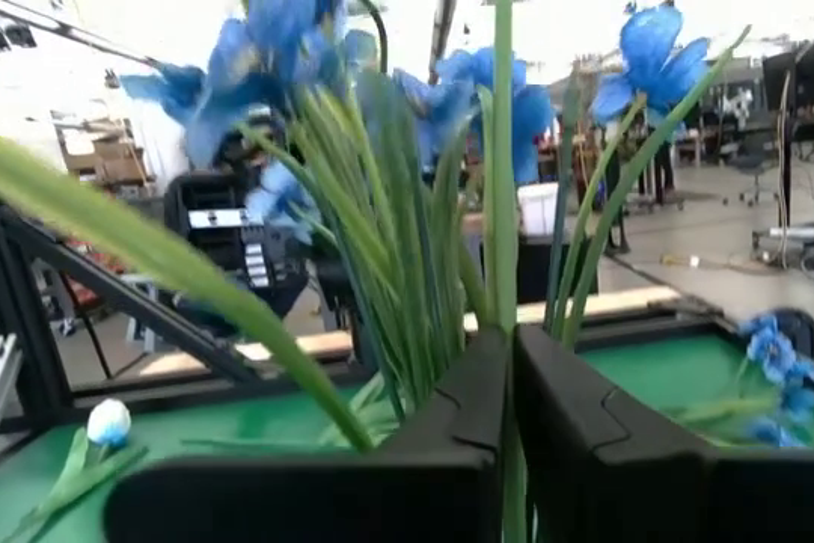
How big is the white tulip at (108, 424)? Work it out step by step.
True size ≈ 4.2 cm
Edges: (105, 444), (114, 400)
Size in pixels = √((114 − 105)² + (444 − 400)²) = 45 px
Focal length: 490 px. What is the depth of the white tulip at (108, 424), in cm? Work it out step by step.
Distance from the camera = focal length × true size / size in pixels = 490 × 4.2 / 45 = 45.7 cm
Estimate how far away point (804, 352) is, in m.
0.455
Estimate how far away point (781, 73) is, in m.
2.997
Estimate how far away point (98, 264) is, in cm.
50.2
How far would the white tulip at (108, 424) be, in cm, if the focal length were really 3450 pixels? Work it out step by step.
Distance from the camera = focal length × true size / size in pixels = 3450 × 4.2 / 45 = 322.0 cm
